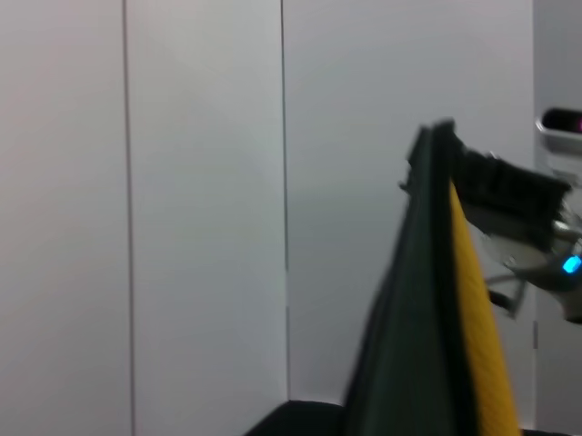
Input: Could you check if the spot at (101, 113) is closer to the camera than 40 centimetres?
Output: nope
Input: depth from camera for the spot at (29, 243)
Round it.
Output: 47 centimetres
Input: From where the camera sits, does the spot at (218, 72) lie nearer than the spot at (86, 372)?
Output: nope
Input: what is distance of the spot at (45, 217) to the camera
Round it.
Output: 48 centimetres
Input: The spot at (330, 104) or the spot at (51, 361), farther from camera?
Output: the spot at (330, 104)
